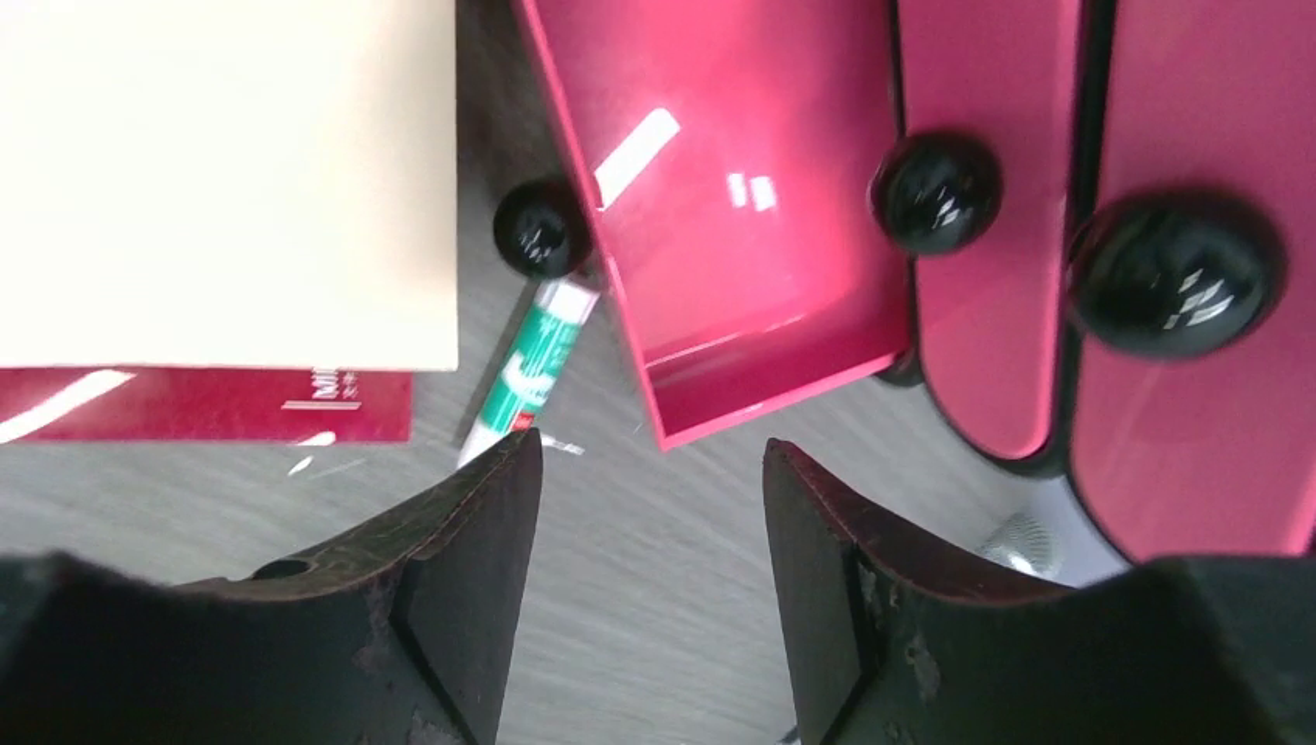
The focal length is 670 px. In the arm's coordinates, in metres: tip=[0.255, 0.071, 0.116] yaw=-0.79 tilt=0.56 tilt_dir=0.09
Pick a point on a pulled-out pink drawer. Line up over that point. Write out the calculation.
Pulled-out pink drawer: pixel (730, 202)
Spot straight below the gripper: (552, 314)
Error right in the picture ≈ 0.069 m
Error up in the picture ≈ 0.030 m
Picture right, in the arm's axes = (cos(yaw), sin(yaw)) = (cos(-0.79), sin(-0.79)) = (0.704, -0.710)
Picture up, in the arm's axes = (-sin(yaw), cos(yaw)) = (0.710, 0.704)
Move = error right × picture right + error up × picture up = 0.069 × (0.704, -0.710) + 0.030 × (0.710, 0.704) = (0.070, -0.028) m
New position = tip + move = (0.255, 0.071) + (0.070, -0.028) = (0.325, 0.043) m
Distance to move = √(0.070² + (-0.028)²) = 0.075 m
Lined up already (within 0.02 m)? 0.075 ≥ 0.02, so no
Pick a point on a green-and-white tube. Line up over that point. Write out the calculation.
Green-and-white tube: pixel (528, 373)
Spot straight below the gripper: (552, 314)
Error right in the picture ≈ -0.010 m
Error up in the picture ≈ -0.020 m
Picture right, in the arm's axes = (cos(yaw), sin(yaw)) = (cos(-0.79), sin(-0.79)) = (0.704, -0.710)
Picture up, in the arm's axes = (-sin(yaw), cos(yaw)) = (0.710, 0.704)
Move = error right × picture right + error up × picture up = -0.010 × (0.704, -0.710) + (-0.020) × (0.710, 0.704) = (-0.021, -0.007) m
New position = tip + move = (0.255, 0.071) + (-0.021, -0.007) = (0.234, 0.064) m
Distance to move = √((-0.021)² + (-0.007)²) = 0.022 m
Lined up already (within 0.02 m)? 0.022 ≥ 0.02, so no
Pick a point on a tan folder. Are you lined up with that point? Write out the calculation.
Tan folder: pixel (218, 171)
Spot straight below the gripper: (552, 314)
Error right in the picture ≈ -0.084 m
Error up in the picture ≈ 0.053 m
Picture right, in the arm's axes = (cos(yaw), sin(yaw)) = (cos(-0.79), sin(-0.79)) = (0.704, -0.710)
Picture up, in the arm's axes = (-sin(yaw), cos(yaw)) = (0.710, 0.704)
Move = error right × picture right + error up × picture up = -0.084 × (0.704, -0.710) + 0.053 × (0.710, 0.704) = (-0.022, 0.097) m
New position = tip + move = (0.255, 0.071) + (-0.022, 0.097) = (0.233, 0.168) m
Distance to move = √((-0.022)² + 0.097²) = 0.099 m
Lined up (within 0.02 m)? 0.099 ≥ 0.02, so no
